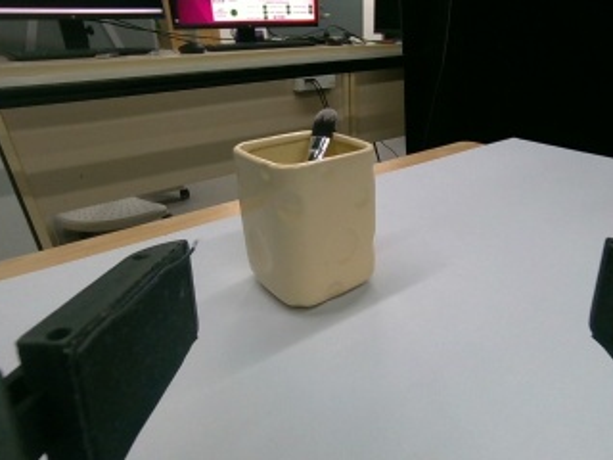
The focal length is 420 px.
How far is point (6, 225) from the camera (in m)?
1.173
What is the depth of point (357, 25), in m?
2.479
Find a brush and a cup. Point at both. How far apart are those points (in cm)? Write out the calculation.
Brush: pixel (320, 135), depth ≈ 32.2 cm
Cup: pixel (307, 219), depth ≈ 26.5 cm
Gap across the image ≈ 6.7 cm
Depth gap = 32.2 - 26.5 = 5.7 cm
Straight-line distance = √(gap across the image² + depth gap²) = √(6.7² + 5.7²) = 8.8 cm
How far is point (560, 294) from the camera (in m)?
0.310
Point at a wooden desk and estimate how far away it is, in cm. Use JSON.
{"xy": [161, 106], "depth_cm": 133.5}
